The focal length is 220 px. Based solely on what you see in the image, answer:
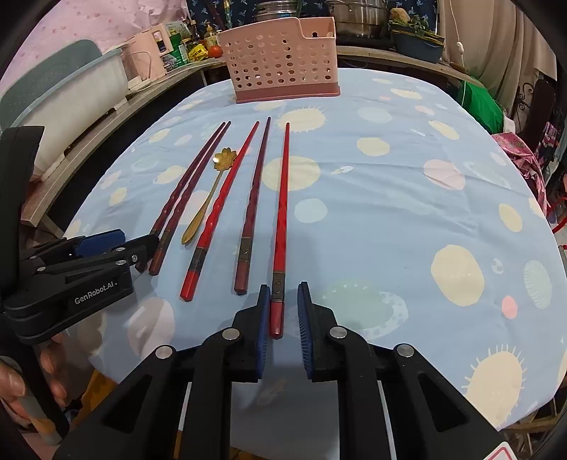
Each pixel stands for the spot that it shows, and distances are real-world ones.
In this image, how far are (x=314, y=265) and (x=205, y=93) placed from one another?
0.545 meters

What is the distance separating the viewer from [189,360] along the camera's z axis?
66 mm

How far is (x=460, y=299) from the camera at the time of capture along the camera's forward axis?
10.4cm

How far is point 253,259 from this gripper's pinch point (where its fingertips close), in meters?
0.035

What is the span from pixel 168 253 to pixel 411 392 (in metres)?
0.179

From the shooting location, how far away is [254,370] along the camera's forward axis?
63mm

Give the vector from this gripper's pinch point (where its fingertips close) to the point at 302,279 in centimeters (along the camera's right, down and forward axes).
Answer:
(1.0, -1.1, 0.4)

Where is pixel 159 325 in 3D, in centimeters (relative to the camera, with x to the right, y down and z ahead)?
(-8.7, 6.1, 12.6)

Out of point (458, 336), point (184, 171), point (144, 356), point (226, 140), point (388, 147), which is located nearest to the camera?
point (458, 336)

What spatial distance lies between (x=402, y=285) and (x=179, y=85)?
34.26 inches

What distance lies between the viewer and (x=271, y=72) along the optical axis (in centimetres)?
28.0

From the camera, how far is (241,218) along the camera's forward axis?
170mm

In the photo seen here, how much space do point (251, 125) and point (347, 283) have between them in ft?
0.782

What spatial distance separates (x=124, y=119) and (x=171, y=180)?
0.320m

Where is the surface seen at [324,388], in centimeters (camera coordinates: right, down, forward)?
(2.0, 7.9, 9.4)

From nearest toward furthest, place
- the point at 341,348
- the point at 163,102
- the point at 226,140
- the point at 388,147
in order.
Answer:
1. the point at 341,348
2. the point at 388,147
3. the point at 226,140
4. the point at 163,102

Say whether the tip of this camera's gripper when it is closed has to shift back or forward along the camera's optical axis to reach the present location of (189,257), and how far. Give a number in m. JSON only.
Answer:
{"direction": "forward", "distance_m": 0.026}

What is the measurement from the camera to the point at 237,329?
0.253ft

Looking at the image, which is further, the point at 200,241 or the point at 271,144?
the point at 271,144

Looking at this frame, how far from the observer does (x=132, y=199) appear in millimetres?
218

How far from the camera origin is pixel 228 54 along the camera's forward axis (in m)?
0.259

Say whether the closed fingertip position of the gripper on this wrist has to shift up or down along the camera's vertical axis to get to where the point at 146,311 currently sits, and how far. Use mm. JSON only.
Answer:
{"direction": "down", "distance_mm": 18}

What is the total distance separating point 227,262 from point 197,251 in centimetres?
2.6

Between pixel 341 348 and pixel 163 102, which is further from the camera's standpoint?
pixel 163 102

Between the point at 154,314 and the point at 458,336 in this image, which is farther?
the point at 154,314

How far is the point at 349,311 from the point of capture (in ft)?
0.382

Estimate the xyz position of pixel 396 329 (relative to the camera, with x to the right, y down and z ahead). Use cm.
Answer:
(6.3, 5.2, 10.5)
